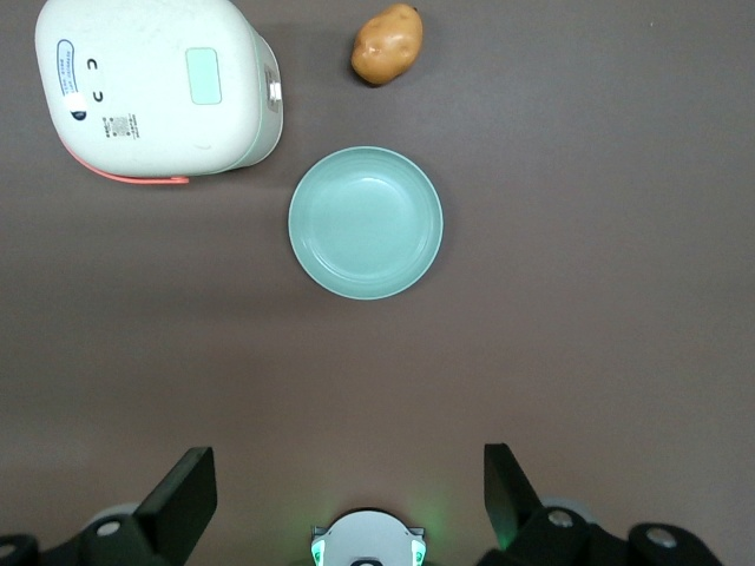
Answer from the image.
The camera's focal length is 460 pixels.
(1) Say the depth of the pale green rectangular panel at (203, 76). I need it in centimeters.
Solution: 38.3 centimeters
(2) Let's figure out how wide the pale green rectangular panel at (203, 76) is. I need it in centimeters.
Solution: 2.5 centimeters
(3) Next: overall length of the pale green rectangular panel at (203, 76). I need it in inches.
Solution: 1.8 inches
